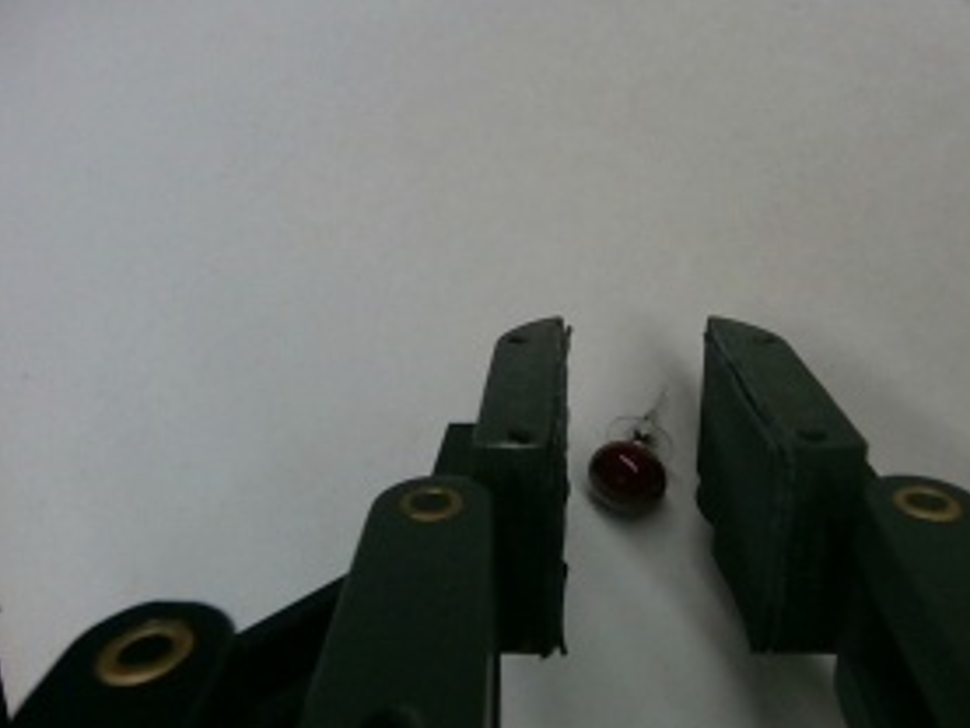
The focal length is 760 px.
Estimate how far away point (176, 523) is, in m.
0.123
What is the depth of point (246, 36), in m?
0.179
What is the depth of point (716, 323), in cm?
9.4
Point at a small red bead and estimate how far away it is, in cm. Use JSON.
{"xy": [628, 477], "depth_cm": 10.6}
